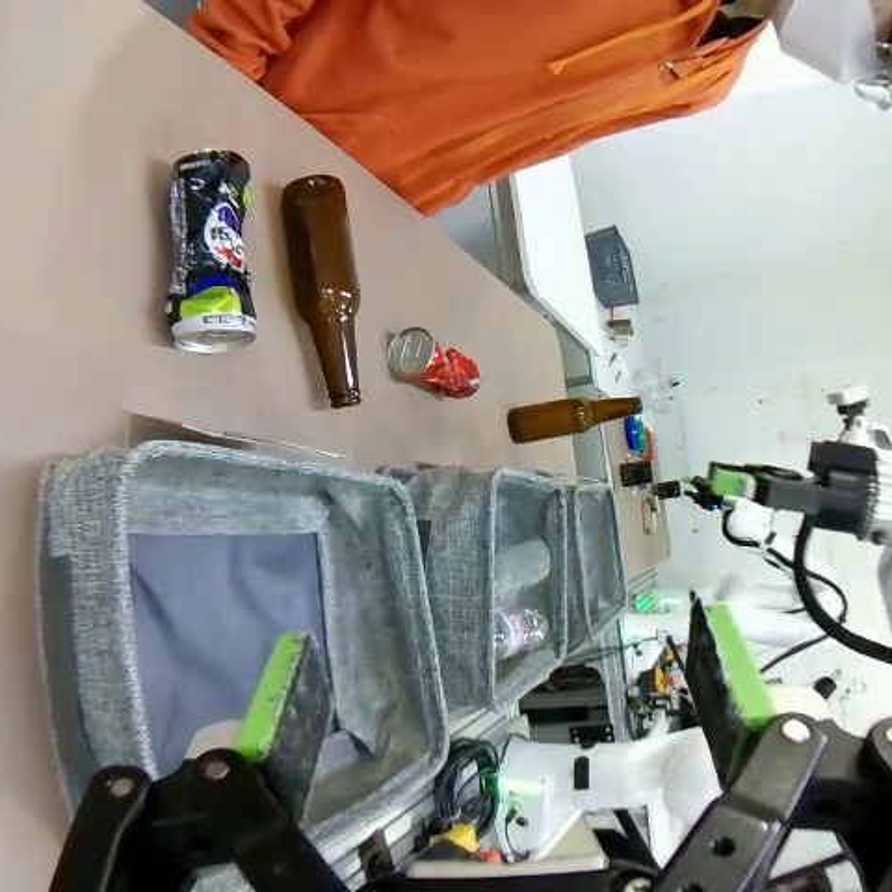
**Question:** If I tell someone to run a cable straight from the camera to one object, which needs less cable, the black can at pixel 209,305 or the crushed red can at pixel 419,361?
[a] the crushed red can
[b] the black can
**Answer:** [b]

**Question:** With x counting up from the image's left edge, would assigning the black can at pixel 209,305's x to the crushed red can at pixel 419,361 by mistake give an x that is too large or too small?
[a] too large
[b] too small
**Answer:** [b]

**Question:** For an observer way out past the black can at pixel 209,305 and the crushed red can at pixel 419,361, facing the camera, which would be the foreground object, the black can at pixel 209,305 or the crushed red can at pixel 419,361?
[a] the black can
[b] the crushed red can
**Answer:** [b]

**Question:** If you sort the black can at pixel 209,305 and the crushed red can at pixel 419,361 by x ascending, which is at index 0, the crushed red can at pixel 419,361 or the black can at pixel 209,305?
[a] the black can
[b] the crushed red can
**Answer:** [a]

